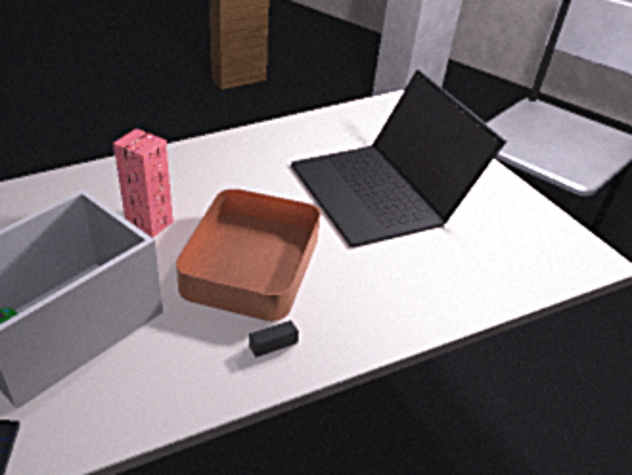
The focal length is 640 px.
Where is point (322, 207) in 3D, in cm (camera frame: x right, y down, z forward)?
(1.0, -6.2, 138.6)

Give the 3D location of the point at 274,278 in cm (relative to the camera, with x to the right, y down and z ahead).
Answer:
(-8.0, 7.8, 120.9)

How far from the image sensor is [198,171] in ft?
4.823

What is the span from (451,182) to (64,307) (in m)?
0.821

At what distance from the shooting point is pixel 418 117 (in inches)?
58.12

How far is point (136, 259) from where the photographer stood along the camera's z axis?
999 millimetres

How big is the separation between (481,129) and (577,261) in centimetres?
31.7

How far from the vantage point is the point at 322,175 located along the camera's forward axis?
1.471m

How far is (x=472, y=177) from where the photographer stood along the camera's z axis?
1.333 m

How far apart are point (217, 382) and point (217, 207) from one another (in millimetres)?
420

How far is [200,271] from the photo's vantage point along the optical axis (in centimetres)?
120.8

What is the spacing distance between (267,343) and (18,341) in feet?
1.290

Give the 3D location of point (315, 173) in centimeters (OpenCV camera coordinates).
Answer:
(-0.6, -14.4, 147.5)

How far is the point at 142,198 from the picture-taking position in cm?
122.1

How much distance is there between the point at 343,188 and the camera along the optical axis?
143.7cm

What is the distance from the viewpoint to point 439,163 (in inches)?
55.34
